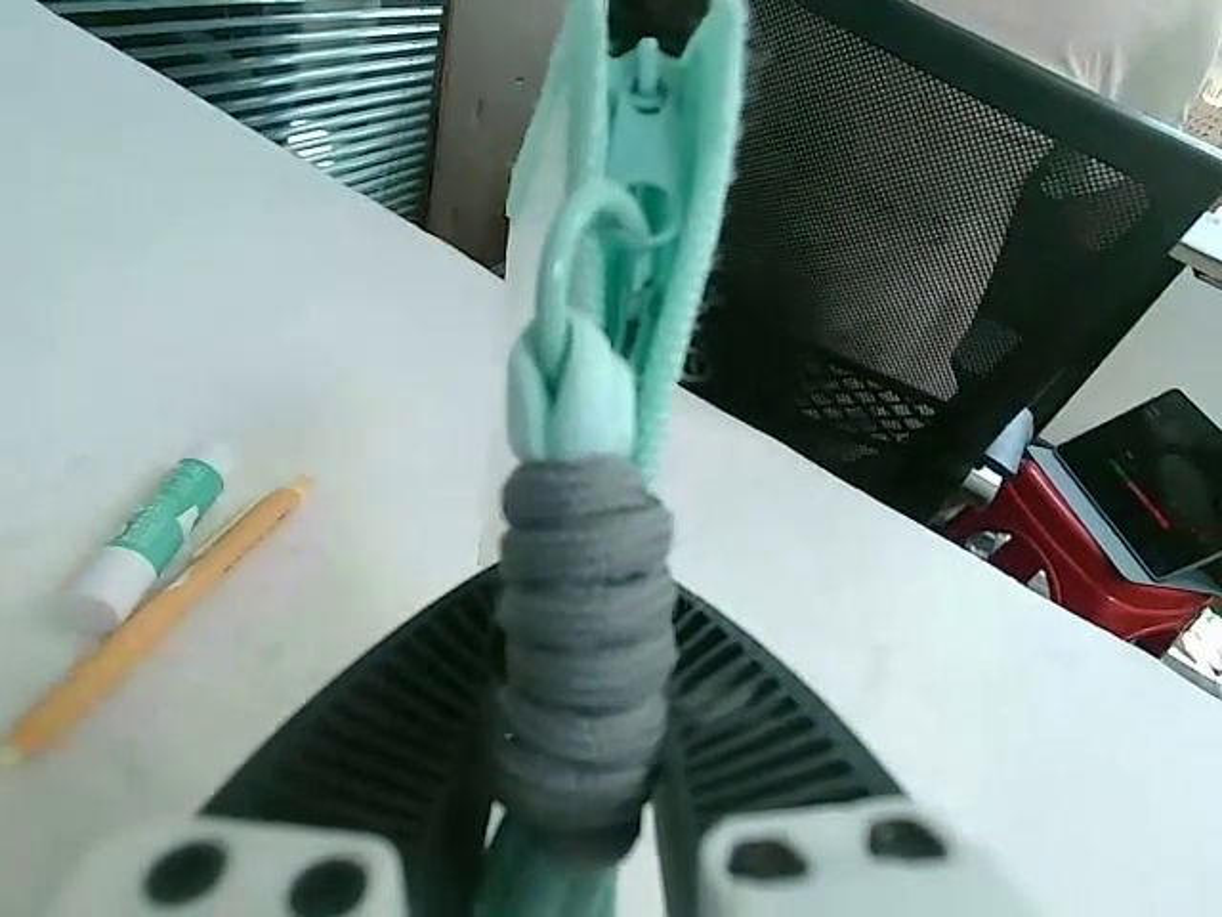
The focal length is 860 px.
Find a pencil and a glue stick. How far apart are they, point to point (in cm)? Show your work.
Pencil: at (100, 673), depth ≈ 27.5 cm
Glue stick: at (134, 558), depth ≈ 29.1 cm
Gap in the image plane ≈ 3.5 cm
Depth gap = 29.1 - 27.5 = 1.6 cm
Straight-line distance = sqrt(gap in the image plane^2 + depth gap^2) = sqrt(3.5^2 + 1.6^2) = 3.8 cm
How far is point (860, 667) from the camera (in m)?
0.42
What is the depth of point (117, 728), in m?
0.27
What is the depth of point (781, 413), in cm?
81.0
